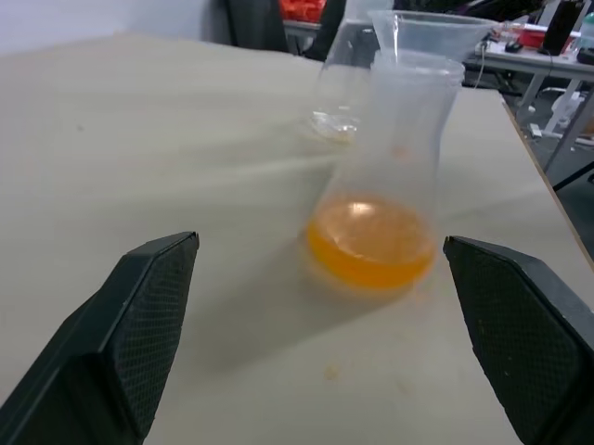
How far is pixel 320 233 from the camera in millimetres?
221

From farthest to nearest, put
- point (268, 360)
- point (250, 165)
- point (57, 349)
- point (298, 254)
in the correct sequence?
point (250, 165) > point (298, 254) > point (268, 360) > point (57, 349)

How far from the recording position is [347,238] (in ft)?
0.71

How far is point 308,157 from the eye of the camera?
34.9 centimetres

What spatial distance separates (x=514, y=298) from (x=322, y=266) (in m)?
0.15

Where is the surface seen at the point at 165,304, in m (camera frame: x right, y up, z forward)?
(-0.027, -0.017, 0.076)

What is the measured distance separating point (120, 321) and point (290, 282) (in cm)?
15.2

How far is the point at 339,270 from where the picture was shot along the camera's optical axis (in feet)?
0.71

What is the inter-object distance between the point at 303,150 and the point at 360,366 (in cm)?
23.6

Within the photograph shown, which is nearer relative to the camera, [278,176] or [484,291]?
[484,291]

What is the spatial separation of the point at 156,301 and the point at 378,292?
6.21 inches

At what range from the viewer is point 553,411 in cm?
6.1

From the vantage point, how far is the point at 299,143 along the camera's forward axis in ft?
1.22

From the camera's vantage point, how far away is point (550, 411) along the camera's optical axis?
6.2cm

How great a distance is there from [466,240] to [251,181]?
227mm

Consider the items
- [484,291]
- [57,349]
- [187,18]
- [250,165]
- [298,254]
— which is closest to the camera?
[57,349]

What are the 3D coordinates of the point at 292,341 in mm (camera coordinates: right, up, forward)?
(-2, -57, 176)

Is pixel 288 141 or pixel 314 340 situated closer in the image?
pixel 314 340

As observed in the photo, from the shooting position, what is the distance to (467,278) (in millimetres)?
91

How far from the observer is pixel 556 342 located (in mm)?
61

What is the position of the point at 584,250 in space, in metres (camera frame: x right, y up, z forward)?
(0.217, -0.021, 0.272)

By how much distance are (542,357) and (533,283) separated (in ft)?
0.04

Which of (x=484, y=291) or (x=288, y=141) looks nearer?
(x=484, y=291)
